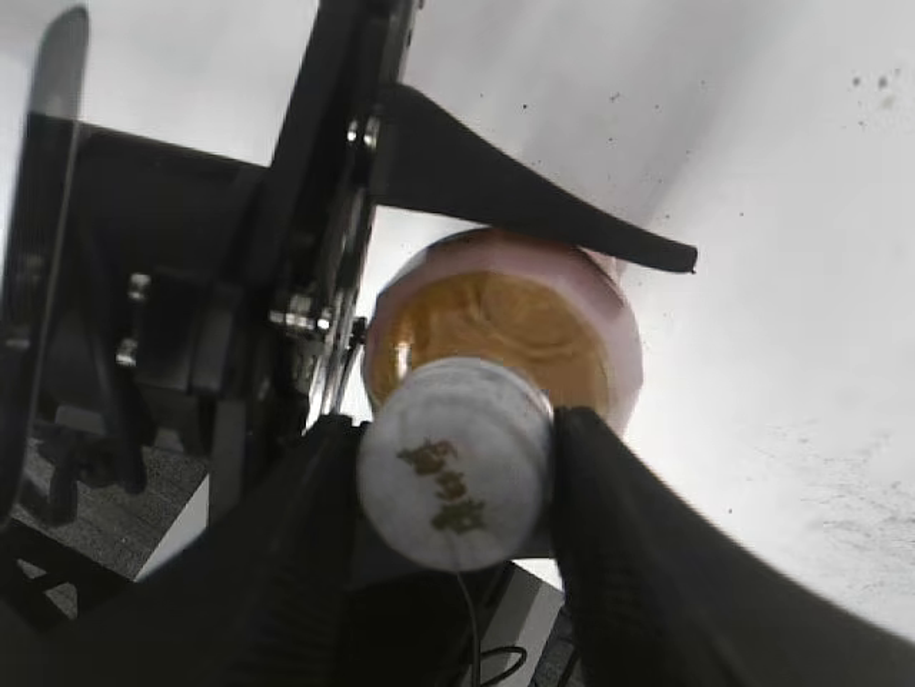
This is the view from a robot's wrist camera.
### Estimate how far from the lens the white-grey cap is. Answer in cm.
Maybe 10.1 centimetres.

### Looking at this wrist-camera photo, should the end effector go up or down to be pointed right at the white-grey cap?
Up, in its own frame.

